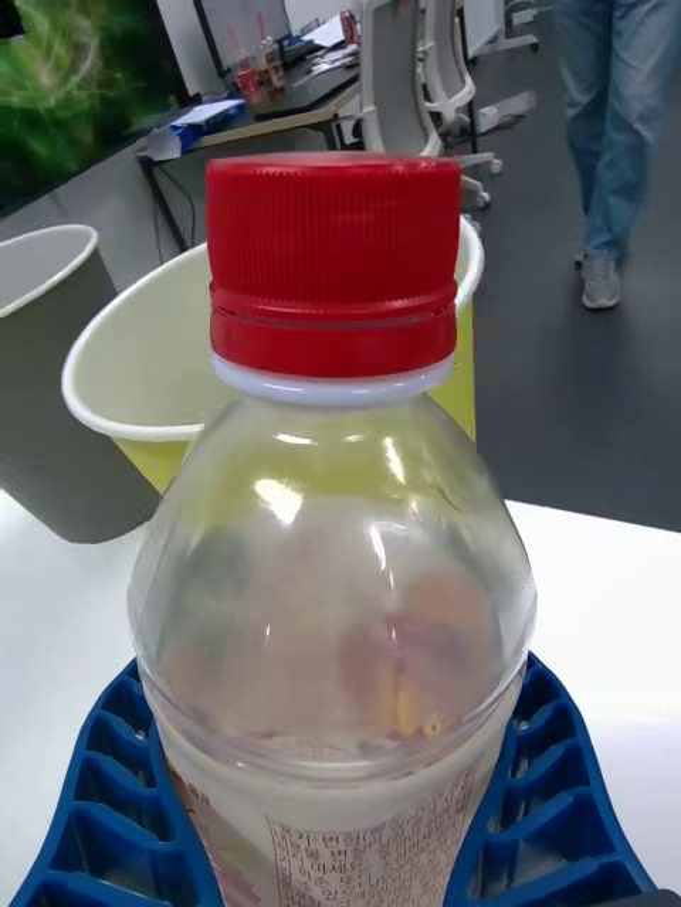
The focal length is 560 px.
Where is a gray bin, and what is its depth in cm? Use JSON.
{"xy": [46, 291], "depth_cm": 37.3}
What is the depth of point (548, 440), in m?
1.438
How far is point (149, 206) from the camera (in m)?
2.113
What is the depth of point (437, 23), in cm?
226.9
